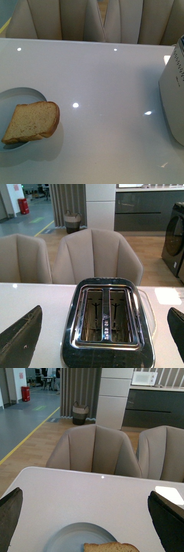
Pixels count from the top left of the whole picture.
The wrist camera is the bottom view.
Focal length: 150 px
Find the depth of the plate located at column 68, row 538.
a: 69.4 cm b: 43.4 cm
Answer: b
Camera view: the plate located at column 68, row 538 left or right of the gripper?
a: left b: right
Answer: a
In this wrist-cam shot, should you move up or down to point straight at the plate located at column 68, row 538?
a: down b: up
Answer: a
